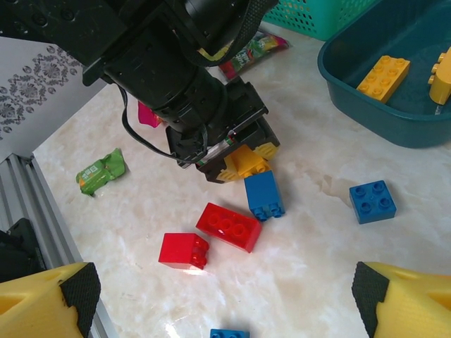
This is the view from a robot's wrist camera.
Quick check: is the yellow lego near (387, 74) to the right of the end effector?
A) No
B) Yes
B)
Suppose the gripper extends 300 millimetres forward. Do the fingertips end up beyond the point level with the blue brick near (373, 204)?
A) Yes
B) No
A)
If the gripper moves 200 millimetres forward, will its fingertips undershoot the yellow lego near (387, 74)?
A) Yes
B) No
A)
